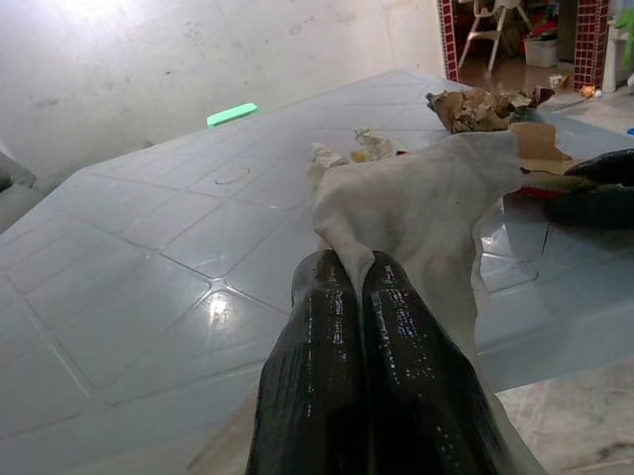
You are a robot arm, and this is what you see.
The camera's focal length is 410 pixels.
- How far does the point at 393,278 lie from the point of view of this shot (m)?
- 0.077 m
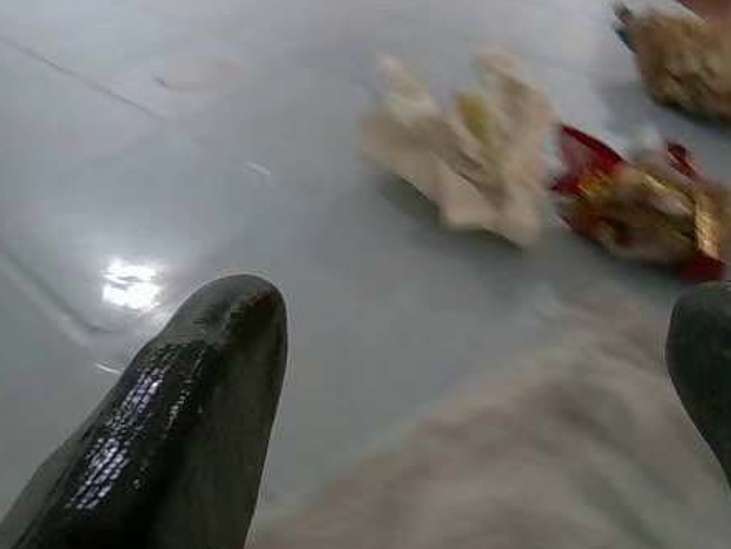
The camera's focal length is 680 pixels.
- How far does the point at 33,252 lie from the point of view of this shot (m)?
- 0.293 m
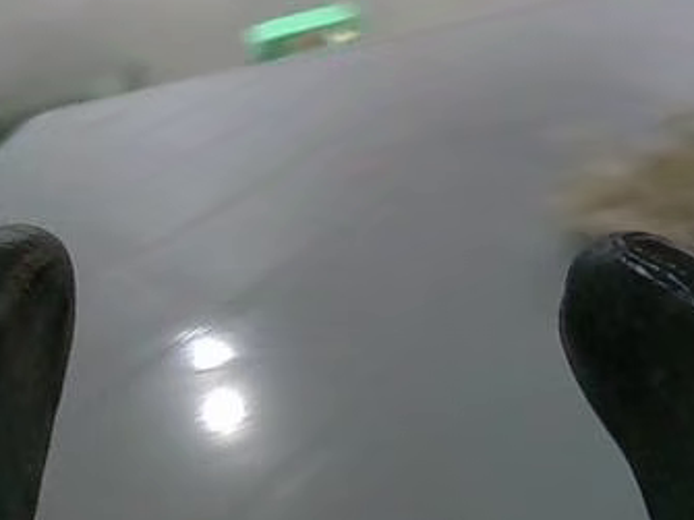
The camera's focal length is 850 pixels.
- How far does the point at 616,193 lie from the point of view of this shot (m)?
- 0.379 m
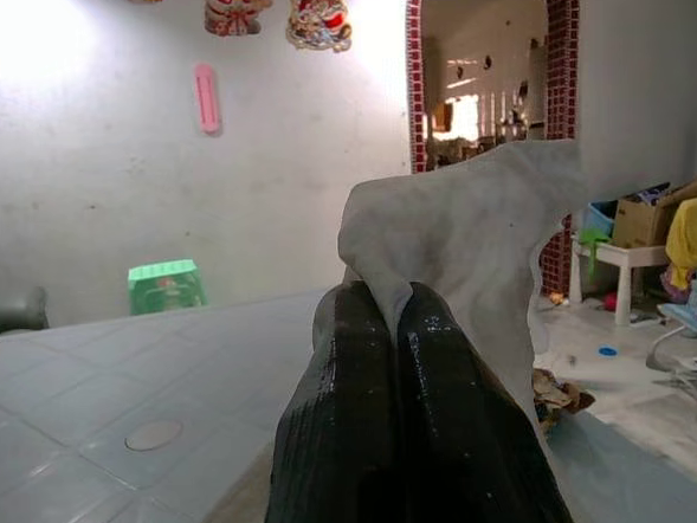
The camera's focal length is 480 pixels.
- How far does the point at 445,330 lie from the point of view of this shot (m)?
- 0.072 m
